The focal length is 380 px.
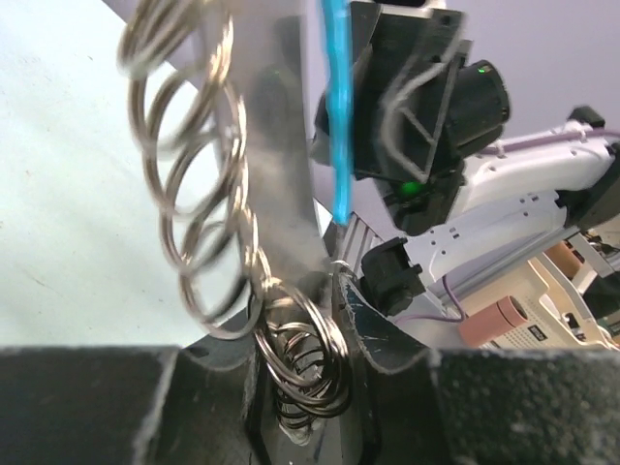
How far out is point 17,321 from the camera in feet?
0.988

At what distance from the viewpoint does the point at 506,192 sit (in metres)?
0.389

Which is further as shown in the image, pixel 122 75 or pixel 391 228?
pixel 391 228

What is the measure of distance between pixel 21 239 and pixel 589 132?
58.0 centimetres

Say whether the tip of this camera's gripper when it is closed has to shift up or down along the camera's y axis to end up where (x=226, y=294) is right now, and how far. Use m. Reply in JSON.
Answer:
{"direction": "down", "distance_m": 0.053}

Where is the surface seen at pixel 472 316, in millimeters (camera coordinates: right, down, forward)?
(358, 182, 850)

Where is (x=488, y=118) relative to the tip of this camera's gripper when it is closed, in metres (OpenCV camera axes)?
(0.143, -0.111, 0.153)

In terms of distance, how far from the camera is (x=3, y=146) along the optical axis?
15.22 inches

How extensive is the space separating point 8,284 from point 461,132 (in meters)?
0.395

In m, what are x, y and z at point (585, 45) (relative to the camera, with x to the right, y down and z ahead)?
(0.442, -0.309, 0.609)

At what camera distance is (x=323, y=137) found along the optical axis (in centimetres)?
21.1

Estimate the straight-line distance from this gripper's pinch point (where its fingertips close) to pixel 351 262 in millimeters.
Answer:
581

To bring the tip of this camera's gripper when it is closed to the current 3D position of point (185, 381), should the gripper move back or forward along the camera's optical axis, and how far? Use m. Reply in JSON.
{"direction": "back", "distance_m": 0.116}

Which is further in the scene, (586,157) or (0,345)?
(586,157)

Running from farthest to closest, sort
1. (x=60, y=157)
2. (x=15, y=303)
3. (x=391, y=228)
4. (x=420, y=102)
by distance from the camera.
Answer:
(x=391, y=228)
(x=60, y=157)
(x=15, y=303)
(x=420, y=102)

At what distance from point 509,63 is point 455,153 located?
0.449m

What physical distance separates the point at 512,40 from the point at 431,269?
0.436 meters

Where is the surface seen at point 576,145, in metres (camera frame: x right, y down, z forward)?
(0.276, -0.094, 0.393)

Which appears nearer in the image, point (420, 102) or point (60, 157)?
point (420, 102)

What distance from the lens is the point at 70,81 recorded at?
1.681ft

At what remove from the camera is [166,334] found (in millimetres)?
380

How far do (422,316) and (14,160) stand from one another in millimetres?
705

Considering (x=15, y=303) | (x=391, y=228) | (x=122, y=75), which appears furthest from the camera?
(x=391, y=228)

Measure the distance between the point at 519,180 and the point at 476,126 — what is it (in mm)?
118

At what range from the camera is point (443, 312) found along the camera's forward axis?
857 mm

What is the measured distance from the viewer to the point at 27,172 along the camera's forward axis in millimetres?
387

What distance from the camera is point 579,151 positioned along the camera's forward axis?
38.8 centimetres
